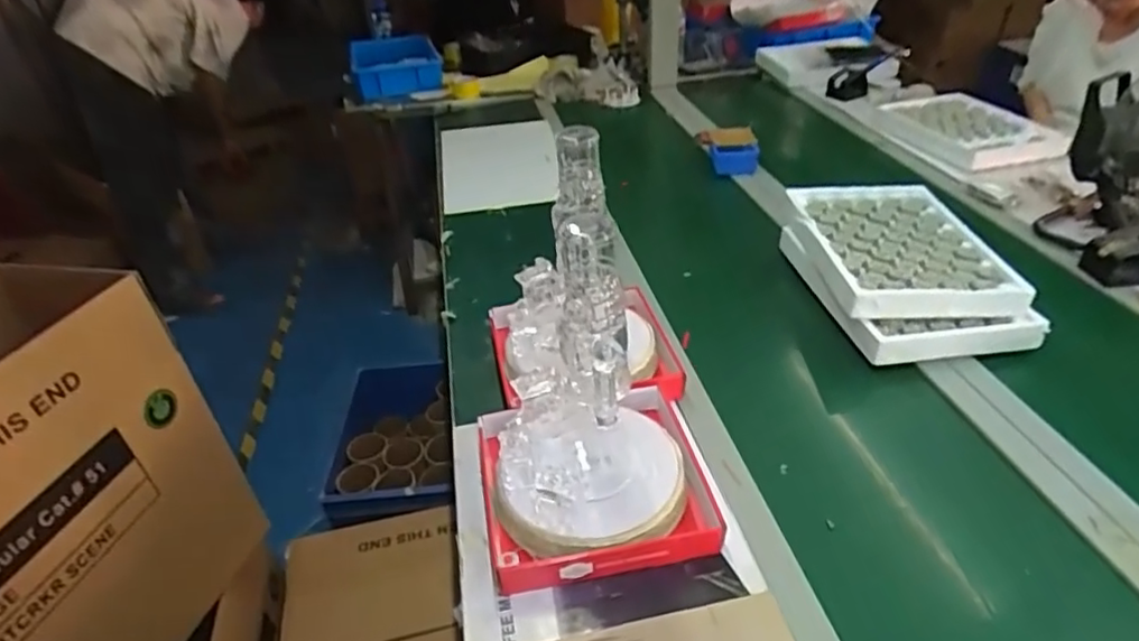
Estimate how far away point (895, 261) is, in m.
1.034
